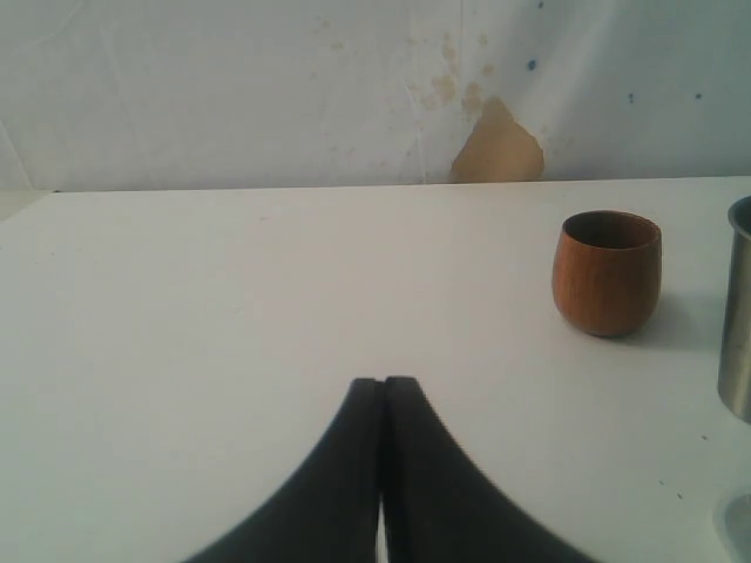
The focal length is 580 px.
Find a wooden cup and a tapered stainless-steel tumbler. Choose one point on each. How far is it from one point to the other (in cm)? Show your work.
Wooden cup: pixel (608, 255), depth ≈ 38.1 cm
Tapered stainless-steel tumbler: pixel (733, 386), depth ≈ 34.7 cm
Difference in the image plane ≈ 9.9 cm
Depth difference = 38.1 - 34.7 = 3.4 cm
Distance = √(difference in the image plane² + depth difference²) = √(9.9² + 3.4²) = 10.5 cm
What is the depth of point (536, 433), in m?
0.347
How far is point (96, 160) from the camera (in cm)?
78.3
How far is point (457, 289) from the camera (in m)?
0.496
